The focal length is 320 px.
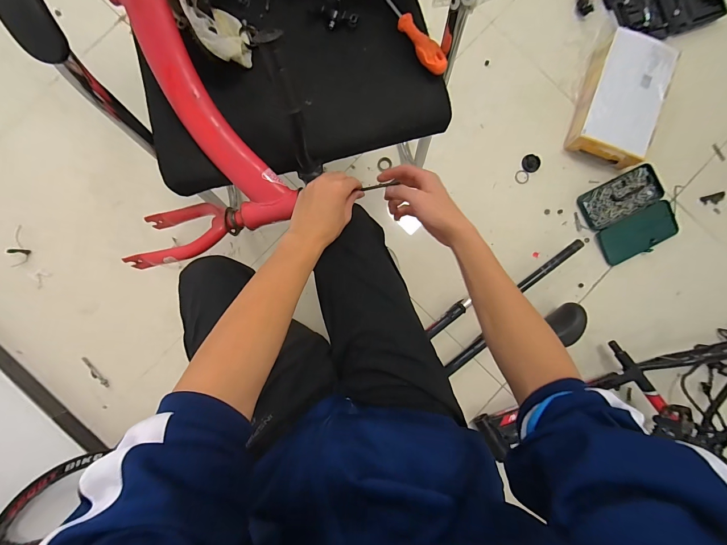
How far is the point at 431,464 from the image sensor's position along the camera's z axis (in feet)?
1.199

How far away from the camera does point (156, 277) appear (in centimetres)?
97.5

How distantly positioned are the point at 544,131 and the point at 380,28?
72.0 cm

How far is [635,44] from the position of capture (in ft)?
2.990

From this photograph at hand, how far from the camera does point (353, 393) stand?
45.6 cm

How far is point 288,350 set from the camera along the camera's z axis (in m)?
0.524

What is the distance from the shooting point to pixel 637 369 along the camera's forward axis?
882 mm

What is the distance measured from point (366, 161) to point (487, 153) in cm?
37.8

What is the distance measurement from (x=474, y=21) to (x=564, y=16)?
29.5 cm

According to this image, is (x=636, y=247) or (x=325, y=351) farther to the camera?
(x=636, y=247)

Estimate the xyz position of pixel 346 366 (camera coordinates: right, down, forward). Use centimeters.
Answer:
(-2.5, 14.0, 47.0)

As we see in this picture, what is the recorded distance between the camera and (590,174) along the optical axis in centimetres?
98.6

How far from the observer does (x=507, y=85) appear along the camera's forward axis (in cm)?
98.8

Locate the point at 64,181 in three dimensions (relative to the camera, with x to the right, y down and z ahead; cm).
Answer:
(-85.7, -26.2, 91.0)

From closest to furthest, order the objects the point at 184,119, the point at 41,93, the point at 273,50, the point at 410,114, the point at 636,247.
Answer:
1. the point at 273,50
2. the point at 184,119
3. the point at 410,114
4. the point at 41,93
5. the point at 636,247

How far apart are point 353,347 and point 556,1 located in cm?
125.4

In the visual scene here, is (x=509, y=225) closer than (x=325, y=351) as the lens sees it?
No

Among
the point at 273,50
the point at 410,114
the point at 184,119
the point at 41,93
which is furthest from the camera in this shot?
the point at 41,93

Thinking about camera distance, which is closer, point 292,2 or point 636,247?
point 292,2

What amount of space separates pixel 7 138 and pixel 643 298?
1.998m

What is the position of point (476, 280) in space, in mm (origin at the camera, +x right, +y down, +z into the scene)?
(144, 10, 403)

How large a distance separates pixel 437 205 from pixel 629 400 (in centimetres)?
101.5

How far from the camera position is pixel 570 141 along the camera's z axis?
0.970 m
